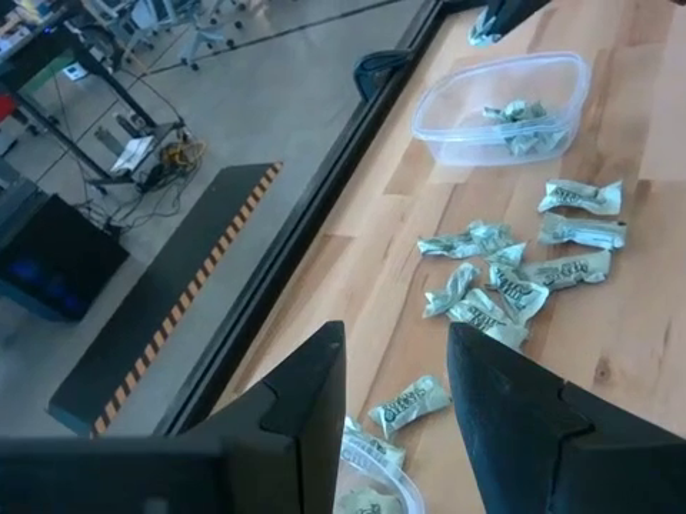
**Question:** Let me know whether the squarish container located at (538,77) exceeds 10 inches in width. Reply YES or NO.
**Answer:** NO

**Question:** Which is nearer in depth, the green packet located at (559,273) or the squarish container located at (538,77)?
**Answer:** The green packet

